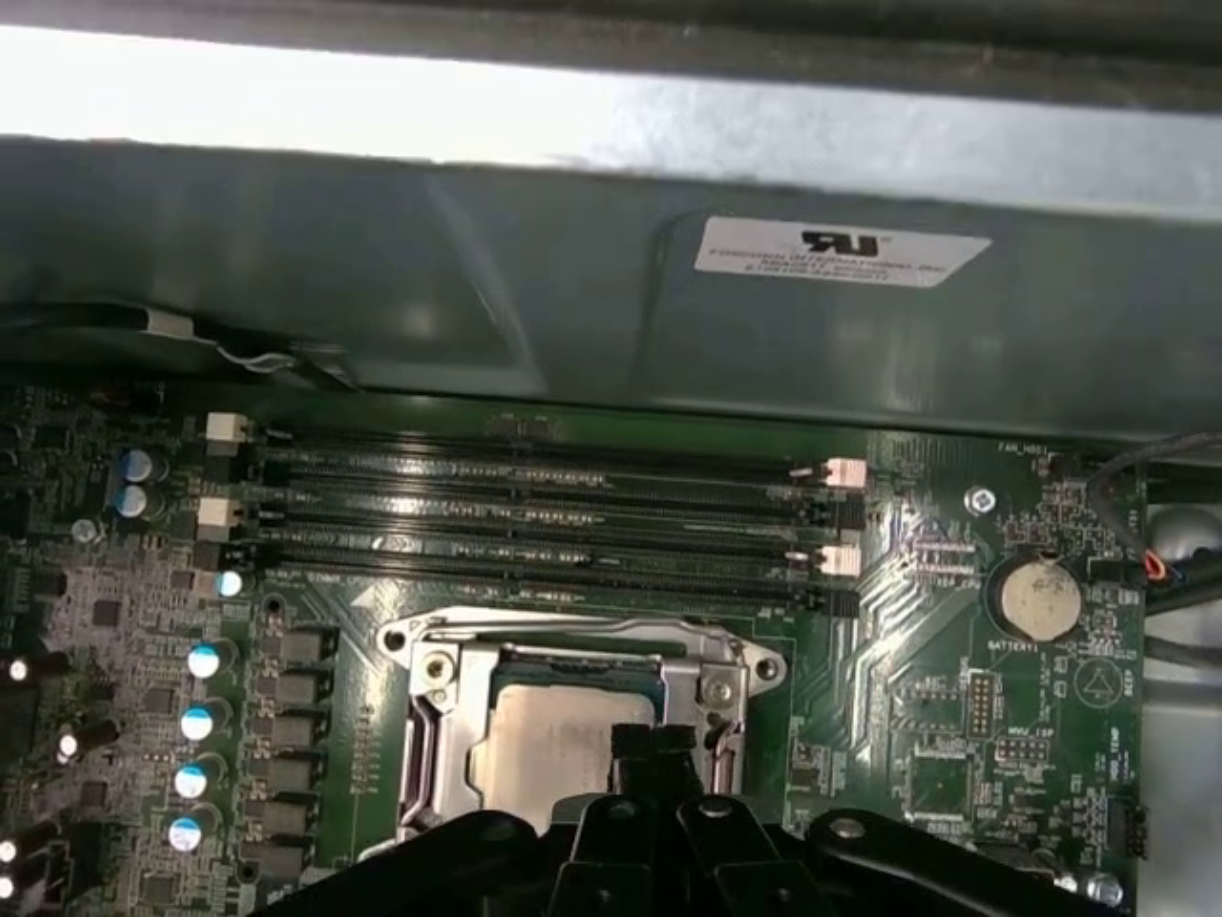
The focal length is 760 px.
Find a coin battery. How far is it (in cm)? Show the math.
Pixel: (1032, 600)
Edges: (998, 588), (1081, 609)
Apparent size = sqrt((1081 - 998)**2 + (609 - 588)**2) = 86 px
Physical size ~ 2.1 cm
Distance from the camera = focal length * physical size / apparent size = 760 * 2.1 / 86 = 18.6 cm
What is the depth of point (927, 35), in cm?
4.7
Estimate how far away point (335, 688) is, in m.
0.19
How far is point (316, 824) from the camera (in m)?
0.19
